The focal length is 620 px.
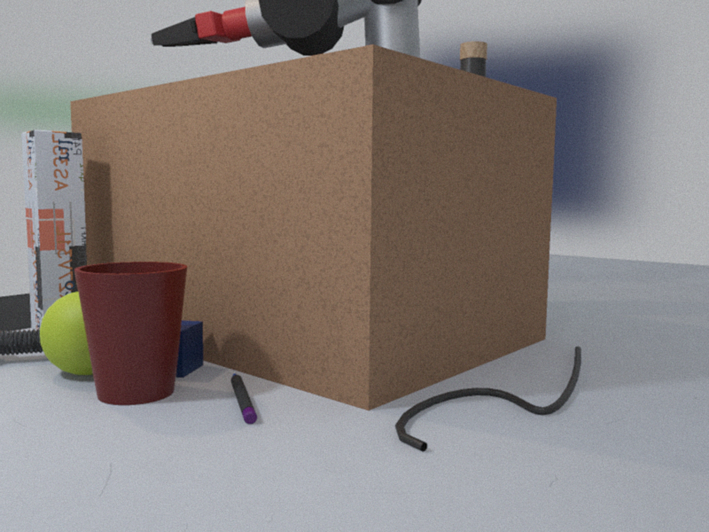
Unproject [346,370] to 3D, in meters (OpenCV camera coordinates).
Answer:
(-0.005, 0.066, 0.398)

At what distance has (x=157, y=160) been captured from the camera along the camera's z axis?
0.52 m

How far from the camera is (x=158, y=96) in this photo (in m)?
0.51

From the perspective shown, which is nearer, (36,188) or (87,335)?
(87,335)

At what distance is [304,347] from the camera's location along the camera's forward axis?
0.42 meters

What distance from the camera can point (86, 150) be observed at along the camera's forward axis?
1.953ft

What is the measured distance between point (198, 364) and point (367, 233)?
188mm

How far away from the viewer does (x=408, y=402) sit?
1.323 ft

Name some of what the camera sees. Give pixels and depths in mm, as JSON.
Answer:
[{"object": "pen", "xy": [244, 399], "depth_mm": 383}, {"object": "box", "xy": [53, 215], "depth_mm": 532}, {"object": "cup", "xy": [132, 327], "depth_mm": 382}]

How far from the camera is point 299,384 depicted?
42.7 centimetres

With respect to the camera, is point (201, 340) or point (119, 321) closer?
point (119, 321)

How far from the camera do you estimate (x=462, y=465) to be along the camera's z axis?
12.24 inches

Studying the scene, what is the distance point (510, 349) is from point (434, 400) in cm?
15.8

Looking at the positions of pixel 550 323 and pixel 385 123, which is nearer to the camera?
pixel 385 123

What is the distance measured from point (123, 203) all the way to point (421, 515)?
0.41 meters

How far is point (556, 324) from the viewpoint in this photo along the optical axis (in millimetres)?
648

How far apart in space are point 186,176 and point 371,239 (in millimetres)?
193

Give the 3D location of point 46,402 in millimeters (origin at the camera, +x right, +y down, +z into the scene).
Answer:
(-196, 87, 397)
